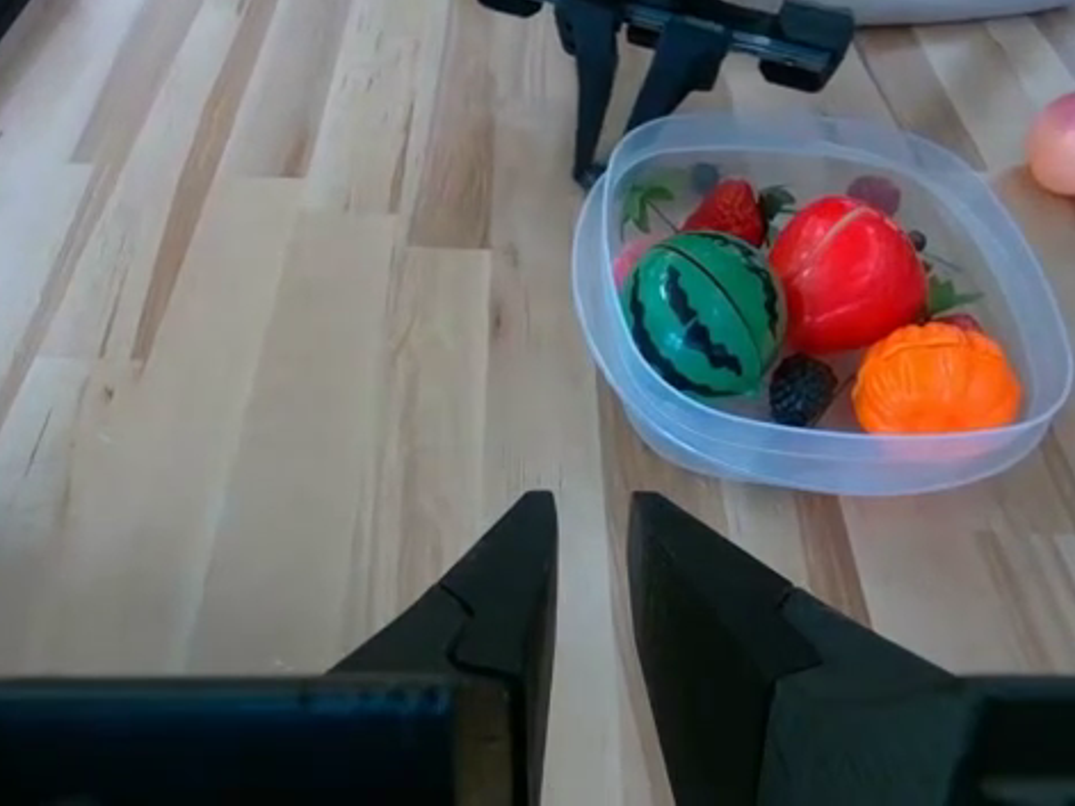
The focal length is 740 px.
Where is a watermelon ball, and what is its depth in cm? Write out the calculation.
Location: (706, 313)
Edges: (691, 232), (716, 397)
Apparent size = sqrt((716 - 691)^2 + (397 - 232)^2) = 167 px
Actual size ≈ 5.7 cm
Distance from the camera = focal length * actual size / apparent size = 740 * 5.7 / 167 = 25.3 cm
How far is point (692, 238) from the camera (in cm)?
25.2
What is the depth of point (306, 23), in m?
0.432
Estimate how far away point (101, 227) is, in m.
0.328
